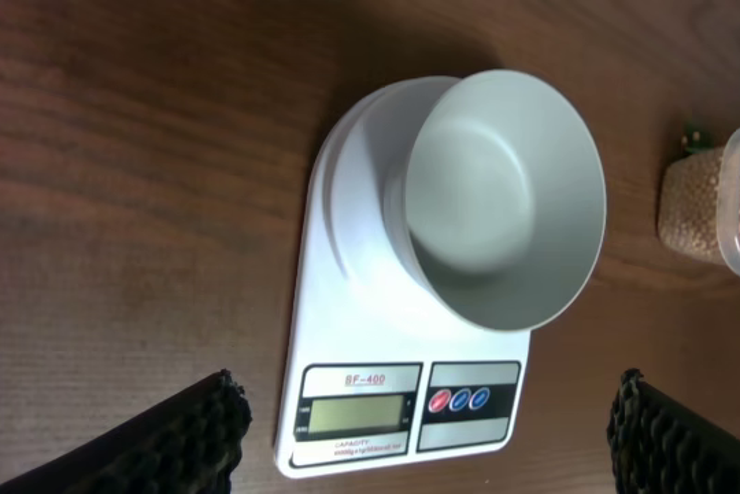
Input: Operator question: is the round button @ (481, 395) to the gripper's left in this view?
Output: No.
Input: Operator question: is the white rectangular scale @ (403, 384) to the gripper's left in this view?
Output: Yes.
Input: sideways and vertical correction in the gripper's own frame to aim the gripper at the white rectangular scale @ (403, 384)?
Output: 0.6 inches left, 4.2 inches down.
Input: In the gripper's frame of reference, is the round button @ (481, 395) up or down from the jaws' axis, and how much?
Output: 5.3 inches down.
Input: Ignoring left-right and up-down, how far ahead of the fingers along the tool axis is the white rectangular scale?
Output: Around 4.7 inches.
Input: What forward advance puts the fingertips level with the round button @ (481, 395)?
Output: Around 5.5 inches.
